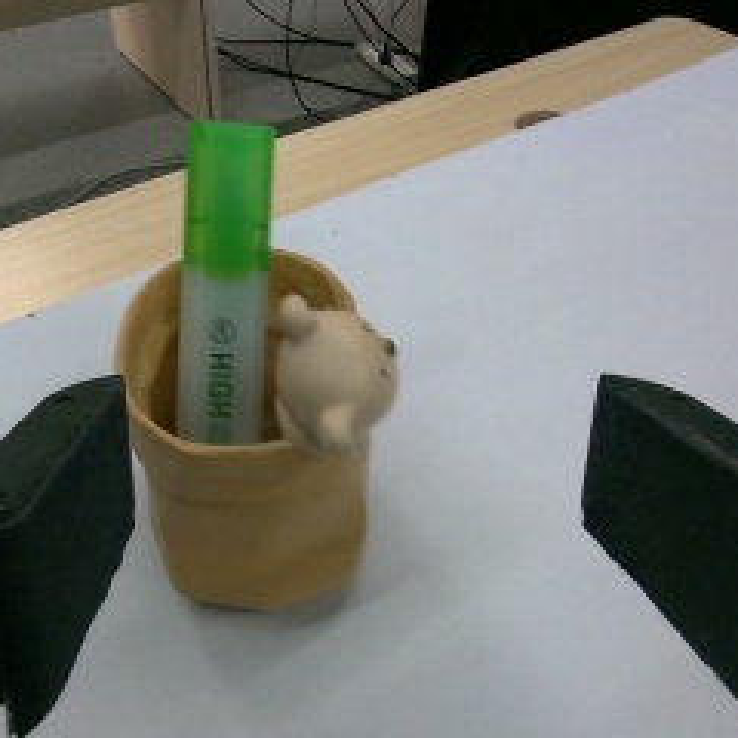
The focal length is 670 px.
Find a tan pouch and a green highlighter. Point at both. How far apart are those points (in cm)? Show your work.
Tan pouch: pixel (244, 490), depth ≈ 15.8 cm
Green highlighter: pixel (226, 275), depth ≈ 18.4 cm
Difference across the image ≈ 5.5 cm
Depth difference = 18.4 − 15.8 = 2.6 cm
Total distance = √(difference across the image² + depth difference²) = √(5.5² + 2.6²) = 6.1 cm
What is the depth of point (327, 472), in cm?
16.2
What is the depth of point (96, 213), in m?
0.377
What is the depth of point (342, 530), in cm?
18.1
